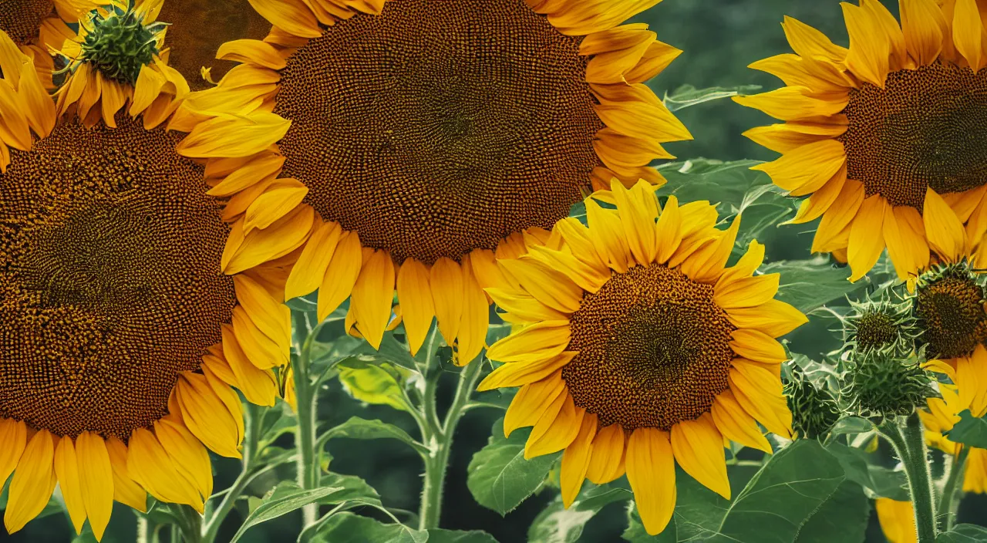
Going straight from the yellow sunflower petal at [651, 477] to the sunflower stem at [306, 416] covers 28.3cm.
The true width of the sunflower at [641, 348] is 20.6cm.
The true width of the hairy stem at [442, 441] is 2.1cm.
